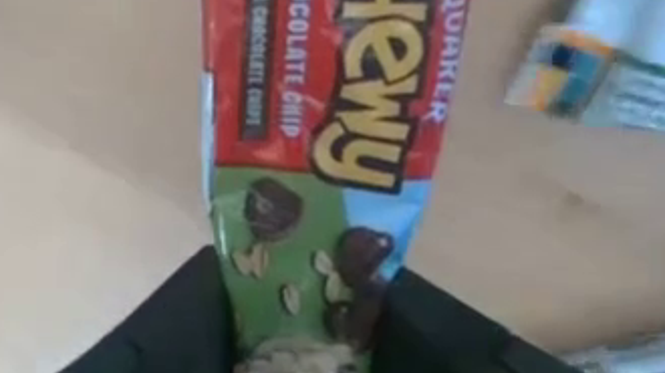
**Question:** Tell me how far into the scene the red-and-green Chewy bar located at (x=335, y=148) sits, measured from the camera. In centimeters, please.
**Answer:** 7.9

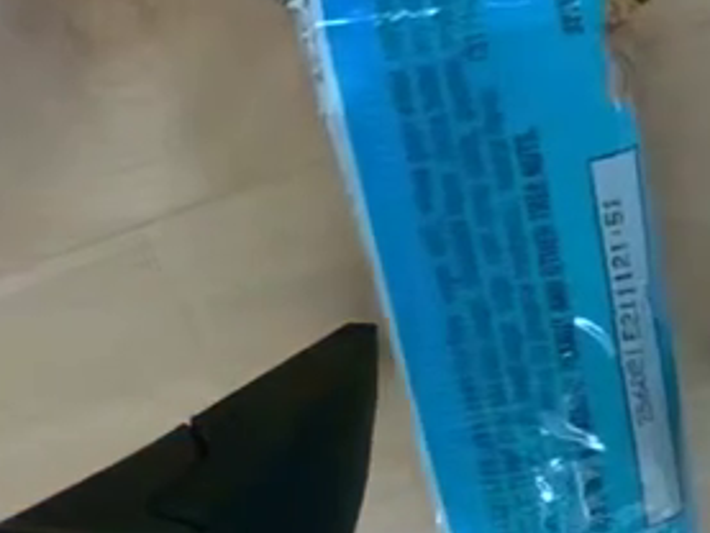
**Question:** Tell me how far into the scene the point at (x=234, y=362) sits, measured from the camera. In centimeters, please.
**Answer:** 12.5

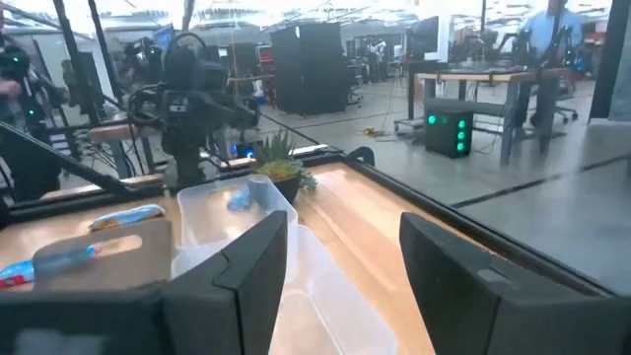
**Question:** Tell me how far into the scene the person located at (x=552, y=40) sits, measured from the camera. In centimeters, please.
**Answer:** 321.2

